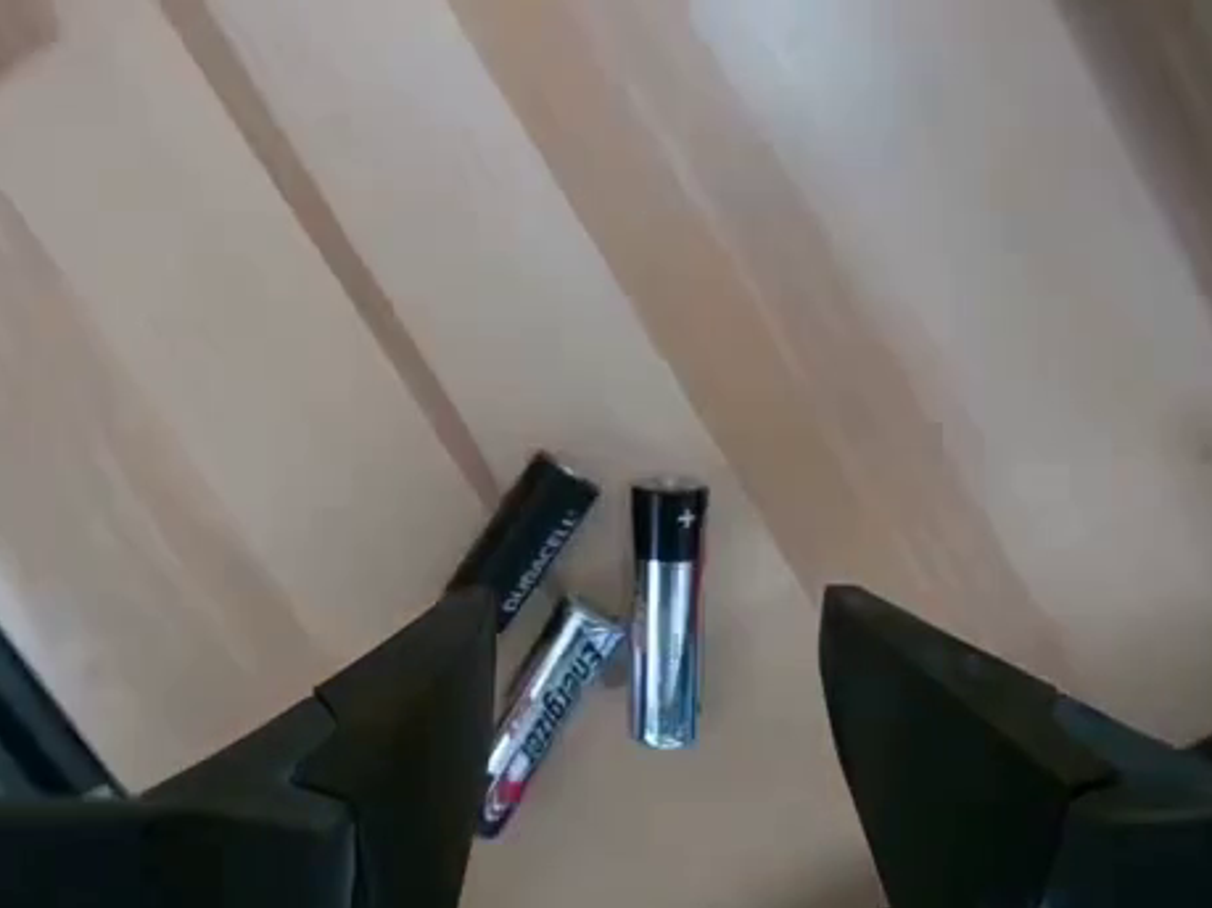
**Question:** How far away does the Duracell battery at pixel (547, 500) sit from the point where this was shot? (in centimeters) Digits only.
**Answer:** 15.5

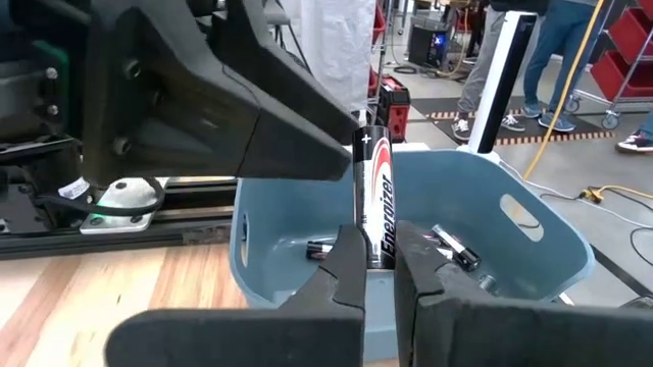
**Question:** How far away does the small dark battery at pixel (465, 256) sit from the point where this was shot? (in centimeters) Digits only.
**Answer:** 27.1

